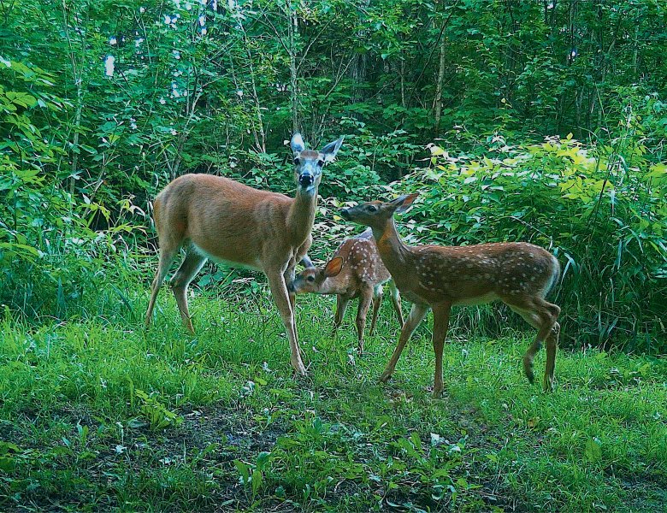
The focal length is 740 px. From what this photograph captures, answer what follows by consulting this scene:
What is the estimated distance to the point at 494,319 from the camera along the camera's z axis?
23.1ft

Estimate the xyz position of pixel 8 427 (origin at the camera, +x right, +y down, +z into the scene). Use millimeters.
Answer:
(-1719, 908, 3902)

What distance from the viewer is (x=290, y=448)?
12.6 ft

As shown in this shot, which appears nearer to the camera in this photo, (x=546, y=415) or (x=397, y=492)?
(x=397, y=492)

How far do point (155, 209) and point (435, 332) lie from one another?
293 centimetres

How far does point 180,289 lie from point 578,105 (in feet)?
28.5

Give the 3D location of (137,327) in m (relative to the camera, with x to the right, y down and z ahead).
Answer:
(-1.59, 0.58, 5.97)

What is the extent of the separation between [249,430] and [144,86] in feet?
21.1

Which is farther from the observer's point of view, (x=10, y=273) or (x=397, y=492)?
(x=10, y=273)

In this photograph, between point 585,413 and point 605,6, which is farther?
point 605,6

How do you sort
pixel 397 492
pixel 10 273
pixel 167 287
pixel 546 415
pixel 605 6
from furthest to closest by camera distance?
1. pixel 605 6
2. pixel 167 287
3. pixel 10 273
4. pixel 546 415
5. pixel 397 492

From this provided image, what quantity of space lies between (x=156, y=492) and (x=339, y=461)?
91 centimetres

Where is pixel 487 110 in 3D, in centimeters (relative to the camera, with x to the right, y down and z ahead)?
(260, -246, 1243)

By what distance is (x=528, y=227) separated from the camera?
732 centimetres

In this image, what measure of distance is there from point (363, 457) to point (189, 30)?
24.5 feet

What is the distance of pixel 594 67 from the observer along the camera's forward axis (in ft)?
39.8

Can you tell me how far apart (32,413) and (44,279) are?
7.40 feet

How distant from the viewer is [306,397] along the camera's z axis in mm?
4727

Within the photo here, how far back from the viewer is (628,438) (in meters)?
4.35

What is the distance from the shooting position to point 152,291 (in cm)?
624

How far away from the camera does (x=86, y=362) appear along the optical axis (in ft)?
15.9

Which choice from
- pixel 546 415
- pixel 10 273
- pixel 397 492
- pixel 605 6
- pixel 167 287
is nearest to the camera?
pixel 397 492

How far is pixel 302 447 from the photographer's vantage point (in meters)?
3.84
